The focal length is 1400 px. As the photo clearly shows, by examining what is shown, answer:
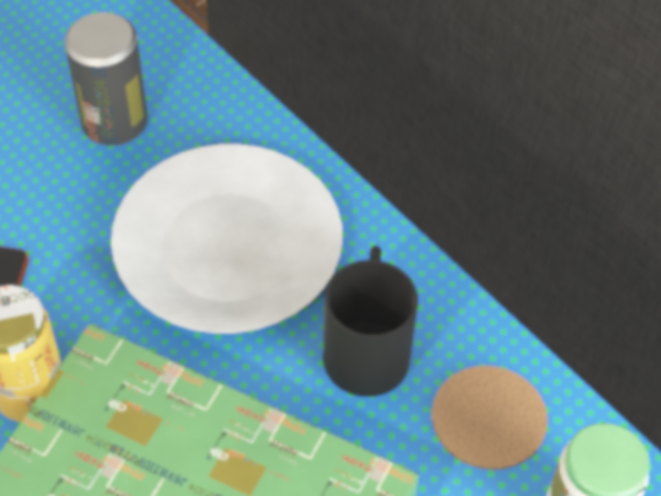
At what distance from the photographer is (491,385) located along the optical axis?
120.5 cm

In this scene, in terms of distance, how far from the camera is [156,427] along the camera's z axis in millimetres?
1116

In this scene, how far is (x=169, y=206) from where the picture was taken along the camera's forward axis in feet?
4.268

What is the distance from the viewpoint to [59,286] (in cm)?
125.8

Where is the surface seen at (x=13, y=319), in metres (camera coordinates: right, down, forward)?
(-0.249, 0.056, 1.087)

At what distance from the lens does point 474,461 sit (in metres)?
1.163

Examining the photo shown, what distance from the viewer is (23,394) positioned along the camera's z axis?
113.2cm

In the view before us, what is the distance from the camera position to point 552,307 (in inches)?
74.62

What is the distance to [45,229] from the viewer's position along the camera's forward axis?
1293 millimetres

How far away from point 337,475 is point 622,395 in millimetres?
870

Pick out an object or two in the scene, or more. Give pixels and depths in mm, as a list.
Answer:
- jar [13,348]: 1078 mm
- plate [227,238]: 1287 mm
- mug [369,310]: 1223 mm

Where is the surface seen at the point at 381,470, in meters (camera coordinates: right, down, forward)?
(0.040, 0.175, 1.099)
